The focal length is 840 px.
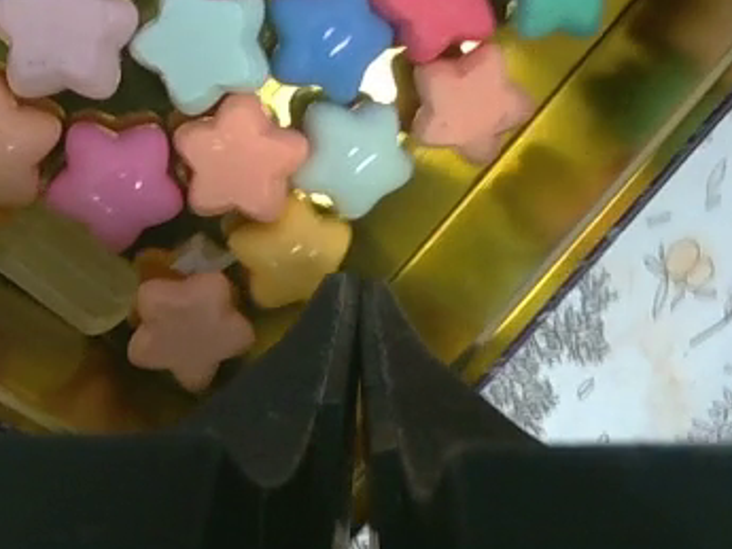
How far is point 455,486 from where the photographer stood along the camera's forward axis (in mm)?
34

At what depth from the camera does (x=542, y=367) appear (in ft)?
0.686

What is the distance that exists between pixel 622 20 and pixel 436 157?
4.5cm

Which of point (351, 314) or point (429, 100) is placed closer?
point (351, 314)

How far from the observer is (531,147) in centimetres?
16.1

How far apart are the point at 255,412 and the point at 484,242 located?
8.3 cm

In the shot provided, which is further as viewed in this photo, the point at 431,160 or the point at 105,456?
the point at 431,160

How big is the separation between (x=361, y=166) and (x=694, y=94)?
2.32 inches

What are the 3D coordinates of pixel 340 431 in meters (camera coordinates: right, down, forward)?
(-0.002, 0.015, 0.082)

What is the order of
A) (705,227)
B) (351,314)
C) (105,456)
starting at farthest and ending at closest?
(705,227)
(351,314)
(105,456)

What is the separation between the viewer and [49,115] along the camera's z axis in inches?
5.02

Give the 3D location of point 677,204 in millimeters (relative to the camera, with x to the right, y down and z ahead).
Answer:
(77, -17, 204)

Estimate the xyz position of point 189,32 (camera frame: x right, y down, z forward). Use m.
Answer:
(-0.027, -0.037, 0.125)

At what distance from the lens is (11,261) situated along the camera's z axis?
0.145 m

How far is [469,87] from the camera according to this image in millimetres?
143

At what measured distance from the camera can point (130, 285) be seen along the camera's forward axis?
0.494ft

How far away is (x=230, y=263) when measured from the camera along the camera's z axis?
5.79 inches

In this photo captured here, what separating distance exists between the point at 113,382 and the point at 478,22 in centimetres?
9.1

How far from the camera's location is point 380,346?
0.352 feet

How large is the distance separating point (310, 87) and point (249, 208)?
0.024 metres

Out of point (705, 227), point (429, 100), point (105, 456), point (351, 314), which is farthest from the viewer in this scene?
point (705, 227)

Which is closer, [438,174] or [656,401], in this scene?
[438,174]

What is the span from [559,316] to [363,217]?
0.069 metres
